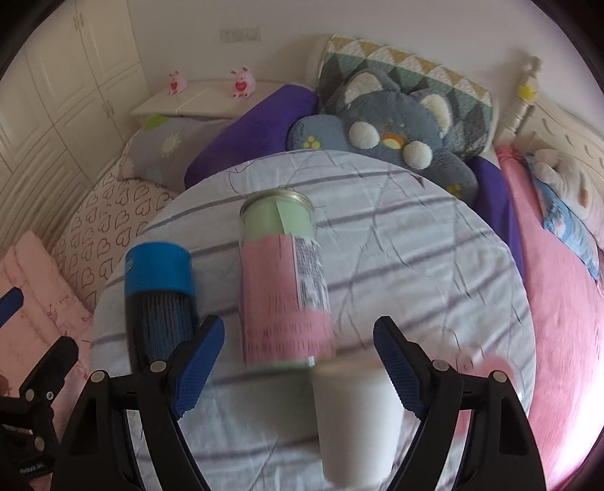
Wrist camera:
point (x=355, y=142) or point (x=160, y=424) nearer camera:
Point (x=160, y=424).
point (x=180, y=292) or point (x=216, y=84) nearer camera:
Point (x=180, y=292).
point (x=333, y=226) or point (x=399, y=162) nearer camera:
Point (x=333, y=226).
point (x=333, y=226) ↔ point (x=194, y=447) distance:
257 millimetres.
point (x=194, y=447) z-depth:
138 millimetres.
